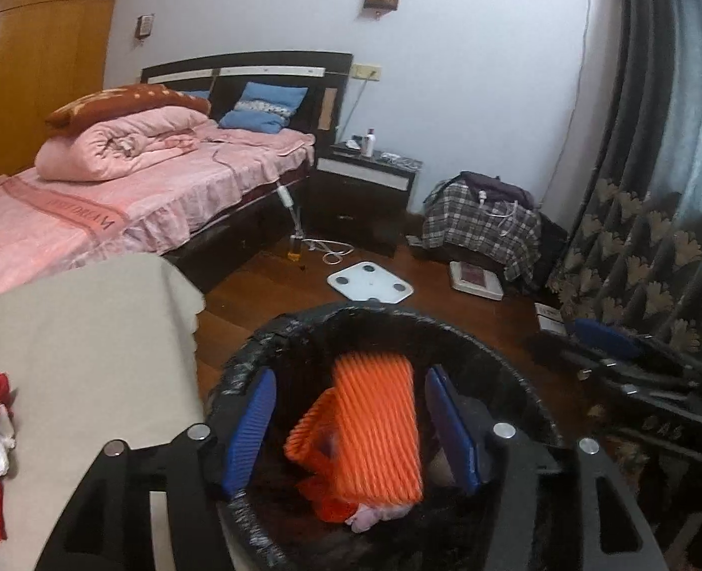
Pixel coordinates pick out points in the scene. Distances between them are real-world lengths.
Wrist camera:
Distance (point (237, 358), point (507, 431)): 0.230 meters
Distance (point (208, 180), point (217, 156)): 0.263 meters
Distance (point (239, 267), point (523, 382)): 1.217 meters
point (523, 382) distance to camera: 0.297 meters
